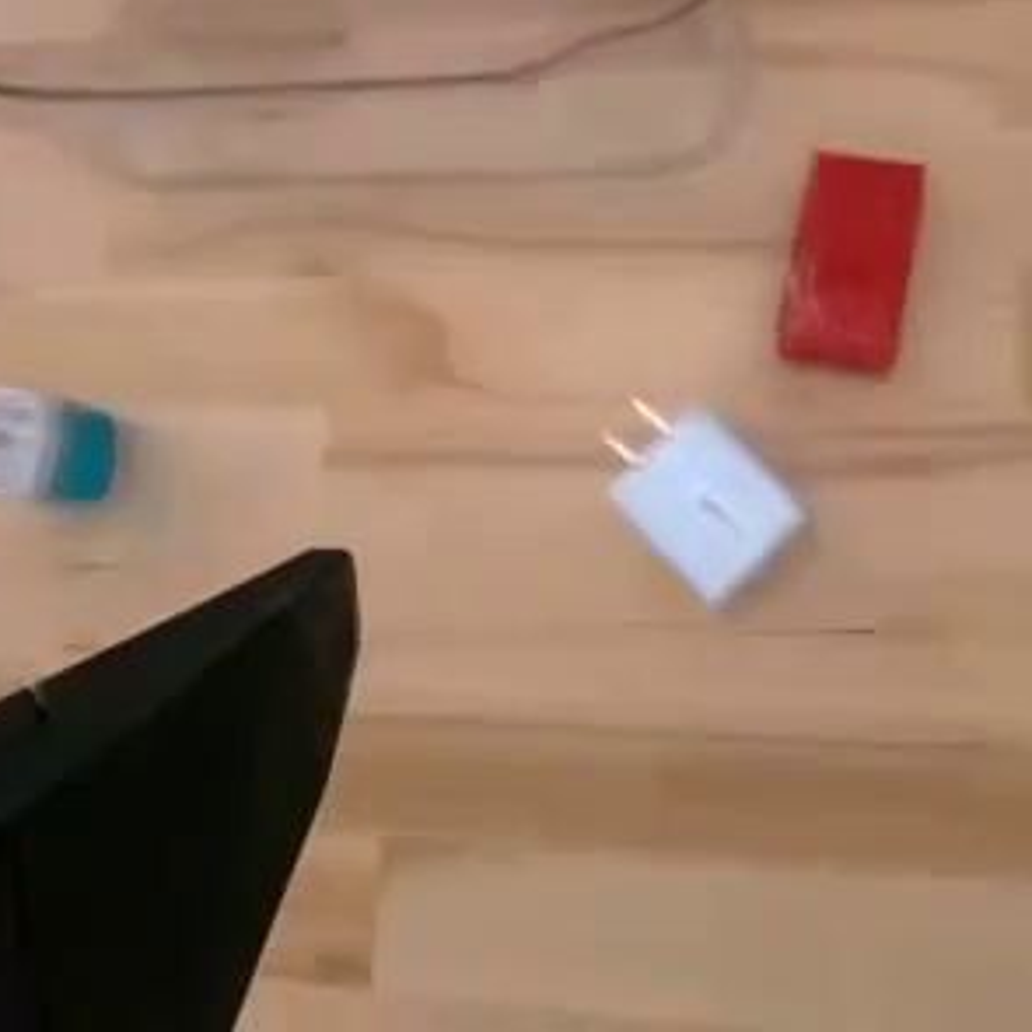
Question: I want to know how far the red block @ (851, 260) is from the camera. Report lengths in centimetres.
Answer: Approximately 34.1 cm.

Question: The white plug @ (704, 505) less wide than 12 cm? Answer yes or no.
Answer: Yes.

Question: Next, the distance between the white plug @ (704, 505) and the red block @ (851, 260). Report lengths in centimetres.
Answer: roughly 8.6 cm

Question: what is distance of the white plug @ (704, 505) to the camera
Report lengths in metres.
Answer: It's about 0.326 m away.

